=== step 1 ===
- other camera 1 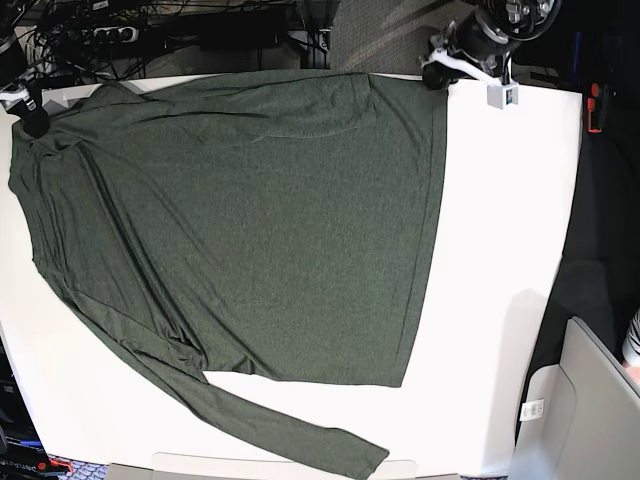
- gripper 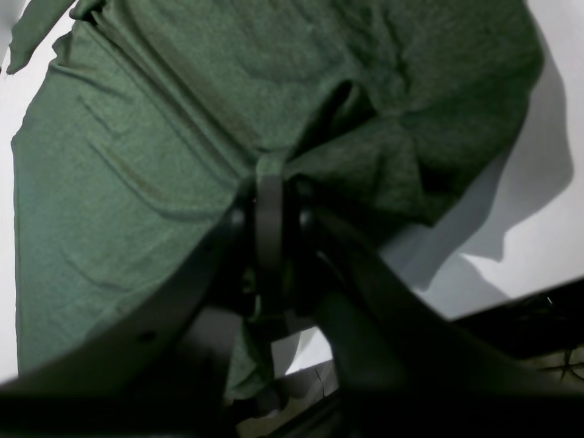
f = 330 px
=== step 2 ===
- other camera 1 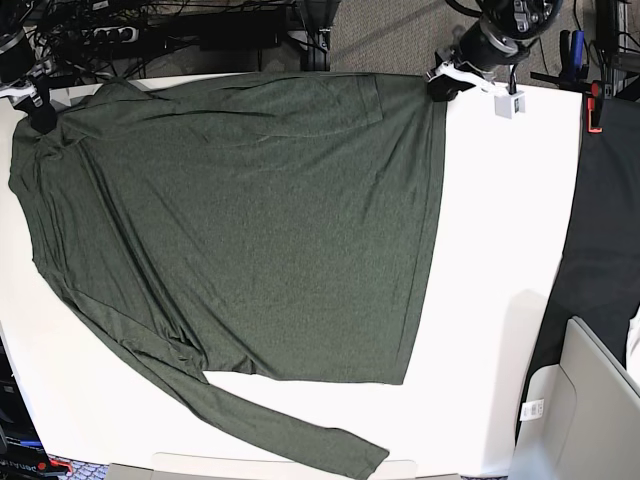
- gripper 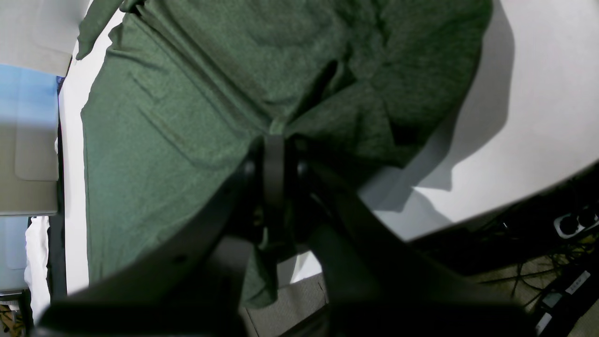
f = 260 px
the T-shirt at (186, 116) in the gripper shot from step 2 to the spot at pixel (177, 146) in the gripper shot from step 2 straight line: 33 millimetres
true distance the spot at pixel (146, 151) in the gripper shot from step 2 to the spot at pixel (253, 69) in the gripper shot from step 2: 193 millimetres
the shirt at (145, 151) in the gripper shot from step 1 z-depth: 296 millimetres
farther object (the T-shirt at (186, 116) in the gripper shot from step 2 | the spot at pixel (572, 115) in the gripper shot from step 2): the T-shirt at (186, 116) in the gripper shot from step 2
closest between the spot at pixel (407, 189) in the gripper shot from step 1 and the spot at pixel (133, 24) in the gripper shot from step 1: the spot at pixel (407, 189) in the gripper shot from step 1
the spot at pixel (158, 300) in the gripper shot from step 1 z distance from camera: 67 millimetres
